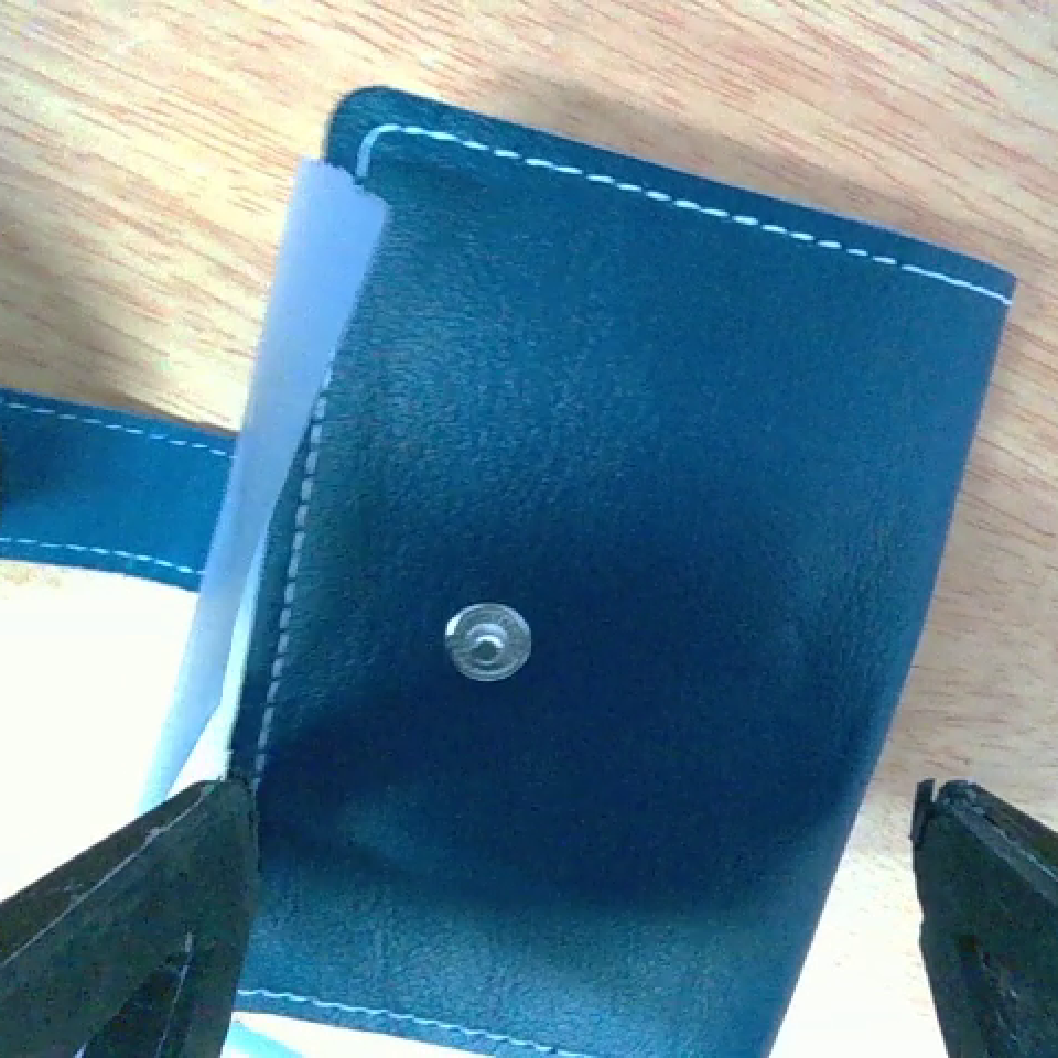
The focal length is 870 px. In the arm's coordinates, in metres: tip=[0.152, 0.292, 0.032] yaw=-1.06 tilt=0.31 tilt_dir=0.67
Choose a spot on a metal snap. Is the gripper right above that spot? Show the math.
Metal snap: at (488, 638)
Going straight down, the gripper lands at: (584, 821)
Error right in the picture ≈ -0.010 m
Error up in the picture ≈ 0.022 m
Picture right, in the arm's axes = (cos(yaw), sin(yaw)) = (cos(-1.06), sin(-1.06)) = (0.489, -0.872)
Picture up, in the arm's axes = (-sin(yaw), cos(yaw)) = (0.872, 0.489)
Move = error right * picture right + error up * picture up = -0.010 * (0.489, -0.872) + 0.022 * (0.872, 0.489) = (0.014, 0.019) m
Goal = tip + move = (0.152, 0.292) + (0.014, 0.019) = (0.166, 0.311) m
Distance to move = sqrt(0.014^2 + 0.019^2) = 0.024 m
Lined up (within 0.02 m)? 0.024 >= 0.02, so no
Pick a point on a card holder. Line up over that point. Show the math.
Card holder: at (651, 408)
Going straight down, the gripper lands at: (584, 821)
Error right in the picture ≈ 0.007 m
Error up in the picture ≈ 0.045 m
Picture right, in the arm's axes = (cos(yaw), sin(yaw)) = (cos(-1.06), sin(-1.06)) = (0.489, -0.872)
Picture up, in the arm's axes = (-sin(yaw), cos(yaw)) = (0.872, 0.489)
Move = error right * picture right + error up * picture up = 0.007 * (0.489, -0.872) + 0.045 * (0.872, 0.489) = (0.043, 0.016) m
Goal = tip + move = (0.152, 0.292) + (0.043, 0.016) = (0.195, 0.308) m
Distance to move = sqrt(0.043^2 + 0.016^2) = 0.046 m
Already lined up (within 0.02 m)? 0.046 >= 0.02, so no
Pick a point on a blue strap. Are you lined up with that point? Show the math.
Blue strap: at (111, 490)
Going straight down, the gripper lands at: (584, 821)
Error right in the picture ≈ -0.061 m
Error up in the picture ≈ 0.035 m
Picture right, in the arm's axes = (cos(yaw), sin(yaw)) = (cos(-1.06), sin(-1.06)) = (0.489, -0.872)
Picture up, in the arm's axes = (-sin(yaw), cos(yaw)) = (0.872, 0.489)
Move = error right * picture right + error up * picture up = -0.061 * (0.489, -0.872) + 0.035 * (0.872, 0.489) = (0.001, 0.070) m
Goal = tip + move = (0.152, 0.292) + (0.001, 0.070) = (0.153, 0.362) m
Distance to move = sqrt(0.001^2 + 0.070^2) = 0.070 m
Lined up (within 0.02 m)? 0.070 >= 0.02, so no
